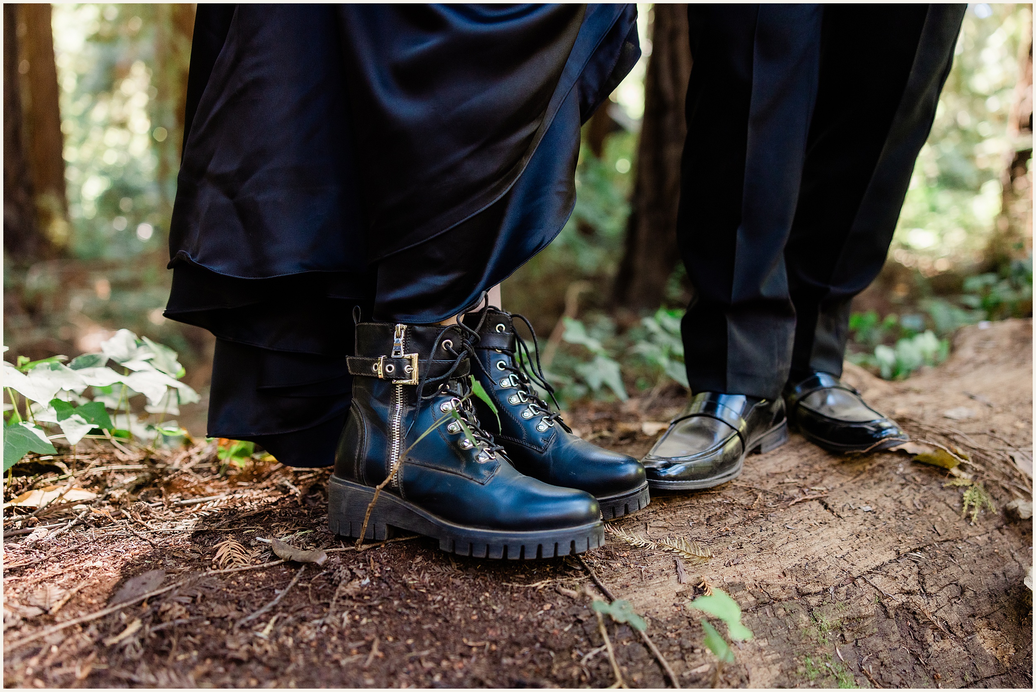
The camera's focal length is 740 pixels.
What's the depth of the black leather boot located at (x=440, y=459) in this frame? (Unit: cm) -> 69.5 cm
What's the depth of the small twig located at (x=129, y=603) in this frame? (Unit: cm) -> 59.7 cm
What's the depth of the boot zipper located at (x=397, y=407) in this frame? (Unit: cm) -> 71.7 cm
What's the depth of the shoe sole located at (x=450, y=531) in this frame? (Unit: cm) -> 67.3 cm
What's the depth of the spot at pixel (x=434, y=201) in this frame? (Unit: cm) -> 68.0 cm
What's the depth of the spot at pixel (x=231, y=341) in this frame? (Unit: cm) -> 80.2 cm
